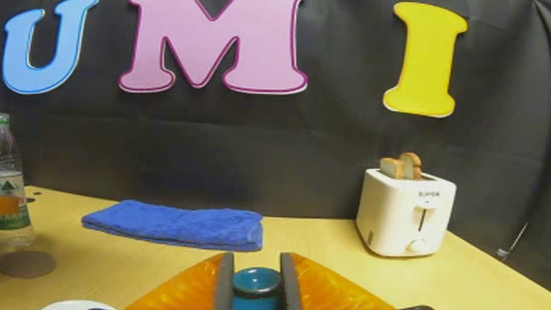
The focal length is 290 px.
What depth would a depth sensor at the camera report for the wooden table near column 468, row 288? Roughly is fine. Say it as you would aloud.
twelve inches

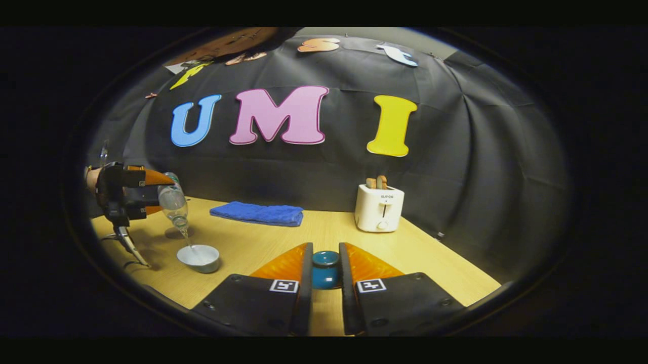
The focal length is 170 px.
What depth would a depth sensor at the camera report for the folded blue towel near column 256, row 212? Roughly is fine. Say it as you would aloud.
twenty-two inches

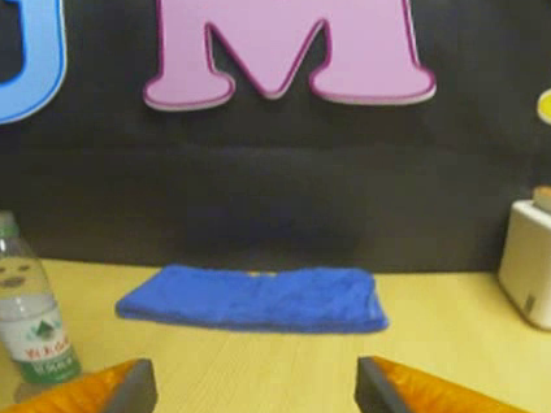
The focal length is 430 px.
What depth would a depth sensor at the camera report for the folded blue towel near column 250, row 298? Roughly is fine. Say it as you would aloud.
twenty-two inches

